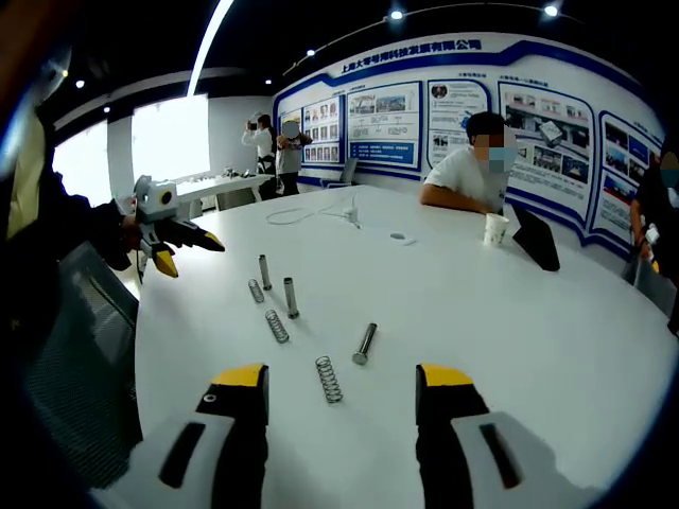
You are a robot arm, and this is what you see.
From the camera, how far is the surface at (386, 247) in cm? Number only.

50.2

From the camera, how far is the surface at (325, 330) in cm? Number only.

27.3

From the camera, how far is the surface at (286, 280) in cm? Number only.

27.2

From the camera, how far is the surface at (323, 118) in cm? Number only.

306.4

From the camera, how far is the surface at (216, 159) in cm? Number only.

378.5

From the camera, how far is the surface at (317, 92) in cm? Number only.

293.8

